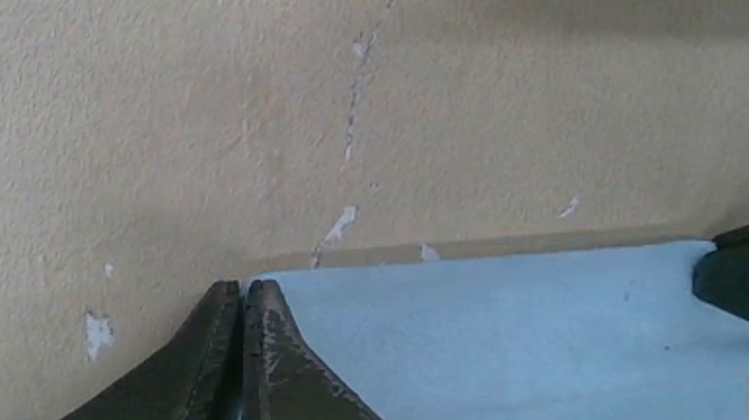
Relative to where the hand is now, is the light blue cloth near (510,358) left or right? Use a full sentence. Answer: Aligning the TCP with the light blue cloth near (510,358) requires a shift to the right.
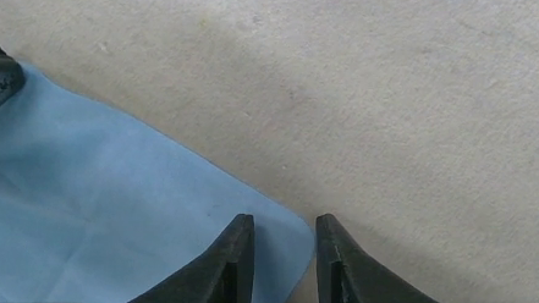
Relative to where the hand is now, is the cloth near (73,192) left or right? Use a full sentence. Answer: Aligning the TCP with the cloth near (73,192) requires a shift to the left.
